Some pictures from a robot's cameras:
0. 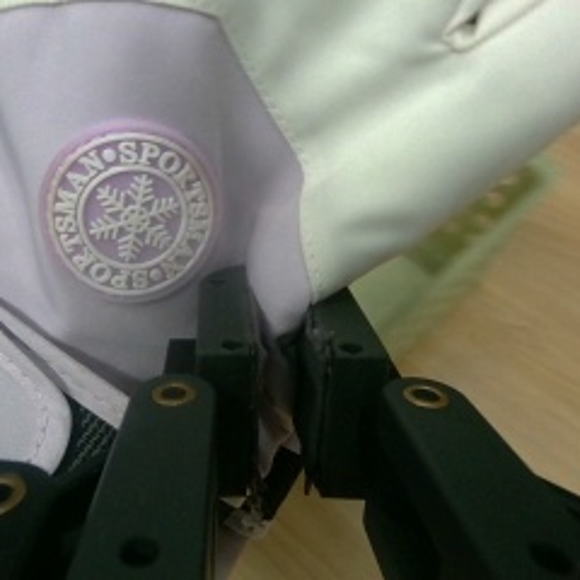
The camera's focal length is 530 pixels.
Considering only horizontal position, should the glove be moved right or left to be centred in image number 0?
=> right
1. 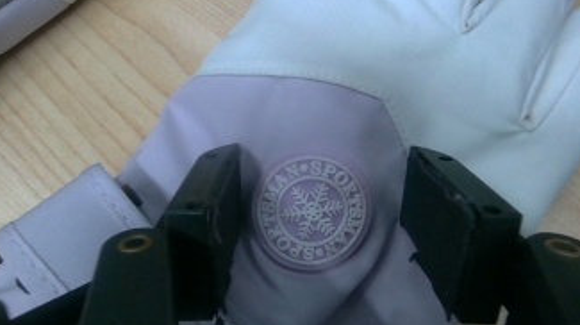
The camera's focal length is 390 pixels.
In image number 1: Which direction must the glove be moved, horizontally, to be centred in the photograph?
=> left
